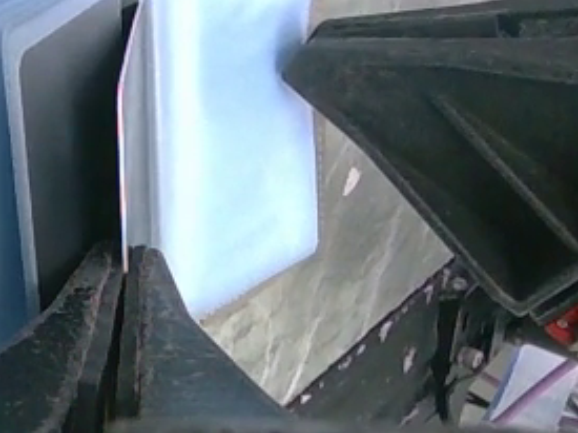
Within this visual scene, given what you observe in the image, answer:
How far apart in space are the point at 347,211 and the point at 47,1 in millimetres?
167

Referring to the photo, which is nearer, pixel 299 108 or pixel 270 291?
pixel 299 108

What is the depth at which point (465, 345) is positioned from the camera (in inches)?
16.18

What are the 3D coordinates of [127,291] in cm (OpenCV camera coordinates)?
(-2.5, 1.2, 12.6)

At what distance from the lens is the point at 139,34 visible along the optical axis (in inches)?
6.39

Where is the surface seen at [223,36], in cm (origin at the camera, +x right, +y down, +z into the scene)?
(-1.5, -4.1, 18.6)

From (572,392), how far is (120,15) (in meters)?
0.681

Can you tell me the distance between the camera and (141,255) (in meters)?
0.141

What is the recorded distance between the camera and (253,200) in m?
0.215

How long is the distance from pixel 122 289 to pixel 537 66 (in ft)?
0.322

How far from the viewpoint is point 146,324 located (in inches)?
4.16

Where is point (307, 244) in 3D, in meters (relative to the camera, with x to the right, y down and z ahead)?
(0.005, 0.008, 0.243)

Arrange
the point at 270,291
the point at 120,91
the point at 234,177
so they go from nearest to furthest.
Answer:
the point at 120,91 → the point at 234,177 → the point at 270,291

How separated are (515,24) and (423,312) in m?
0.200

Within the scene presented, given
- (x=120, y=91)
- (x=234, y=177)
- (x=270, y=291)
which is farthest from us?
(x=270, y=291)

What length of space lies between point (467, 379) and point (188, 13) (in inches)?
12.19

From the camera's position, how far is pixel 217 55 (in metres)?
0.186

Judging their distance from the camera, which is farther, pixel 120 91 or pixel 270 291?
pixel 270 291

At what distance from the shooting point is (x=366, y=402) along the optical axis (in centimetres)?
35.3

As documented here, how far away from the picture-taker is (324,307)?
0.291m

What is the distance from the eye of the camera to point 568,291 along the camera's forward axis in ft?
0.639

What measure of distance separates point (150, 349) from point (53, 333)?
0.016m
